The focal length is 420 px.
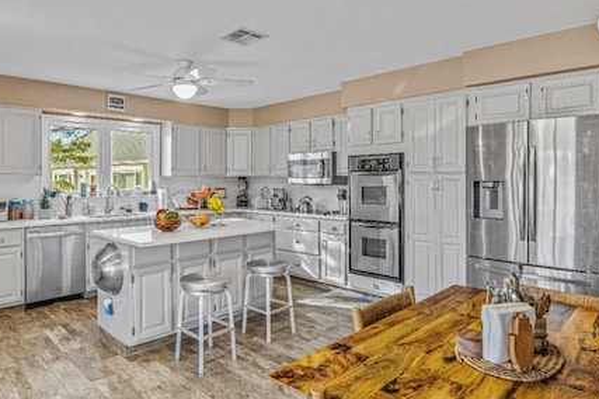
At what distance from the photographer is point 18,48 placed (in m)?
3.44

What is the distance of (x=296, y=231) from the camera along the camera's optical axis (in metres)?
5.80

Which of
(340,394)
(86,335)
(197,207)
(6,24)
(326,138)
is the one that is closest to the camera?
(340,394)

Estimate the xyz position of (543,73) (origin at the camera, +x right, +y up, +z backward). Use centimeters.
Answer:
(202, 107, -378)

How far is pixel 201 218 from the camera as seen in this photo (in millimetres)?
3675

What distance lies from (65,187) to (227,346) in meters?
3.28

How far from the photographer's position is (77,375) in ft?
9.29

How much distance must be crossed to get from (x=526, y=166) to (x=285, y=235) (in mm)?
3106

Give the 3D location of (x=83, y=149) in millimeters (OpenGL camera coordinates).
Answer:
(-2913, 671, -5276)

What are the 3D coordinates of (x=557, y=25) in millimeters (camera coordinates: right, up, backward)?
(2003, 1374, -3529)

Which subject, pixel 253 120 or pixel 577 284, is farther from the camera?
pixel 253 120

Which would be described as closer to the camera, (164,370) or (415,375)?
(415,375)

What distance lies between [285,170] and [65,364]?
4.05 meters

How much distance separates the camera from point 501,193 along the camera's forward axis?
3.95 meters

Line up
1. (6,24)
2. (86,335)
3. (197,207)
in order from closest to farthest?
(6,24), (86,335), (197,207)

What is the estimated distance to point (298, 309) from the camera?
451 cm

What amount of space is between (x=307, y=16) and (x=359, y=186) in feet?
7.86

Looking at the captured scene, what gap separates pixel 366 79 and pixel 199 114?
107 inches

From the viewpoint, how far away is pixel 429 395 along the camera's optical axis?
1.19 meters

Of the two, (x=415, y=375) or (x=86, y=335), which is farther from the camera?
(x=86, y=335)

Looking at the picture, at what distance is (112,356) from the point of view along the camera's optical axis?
3167 mm

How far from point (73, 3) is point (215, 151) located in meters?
4.01

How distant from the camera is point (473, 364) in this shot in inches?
54.1
